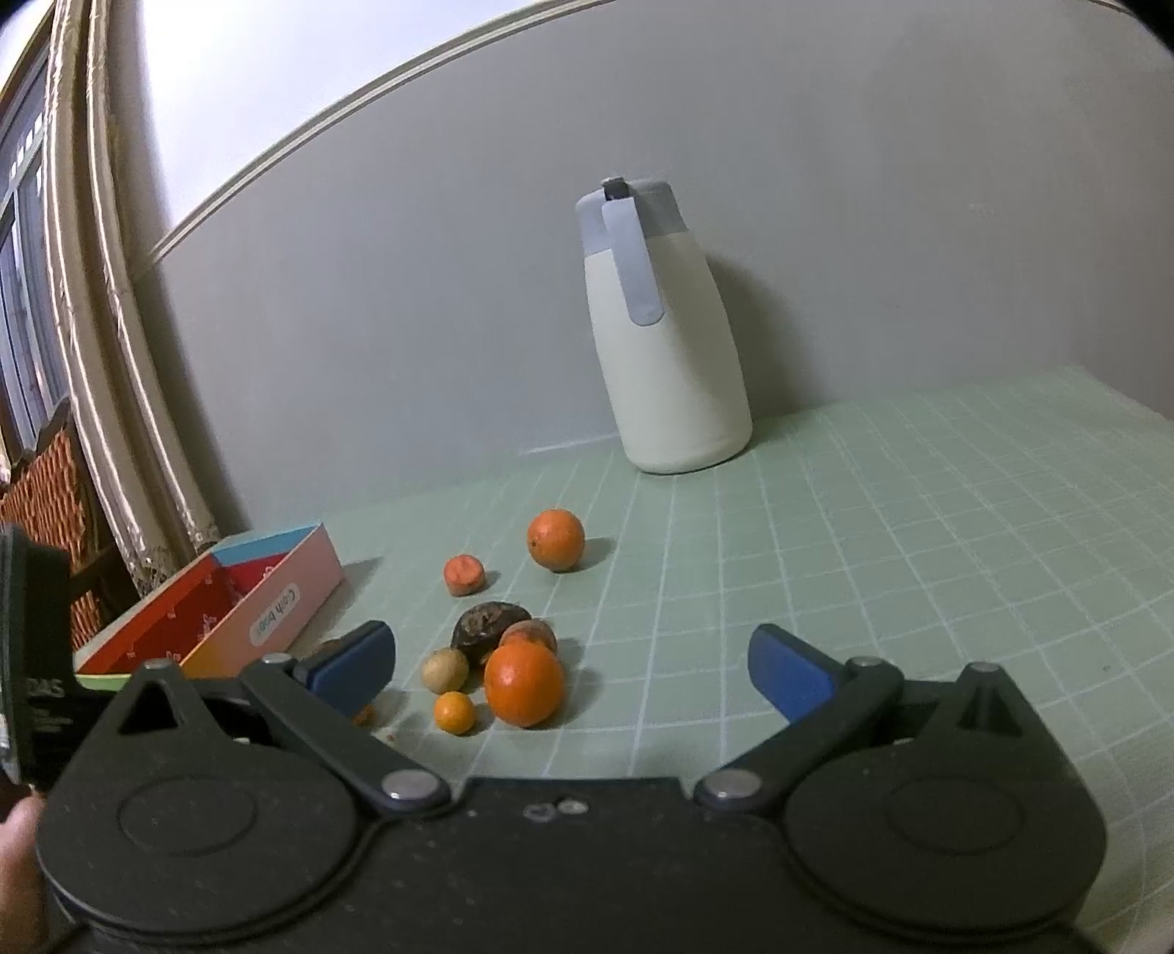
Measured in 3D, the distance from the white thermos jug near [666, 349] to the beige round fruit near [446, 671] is 31.4 centimeters.
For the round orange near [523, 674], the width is 3.7 centimeters.
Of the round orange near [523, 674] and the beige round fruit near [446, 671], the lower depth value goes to the round orange.
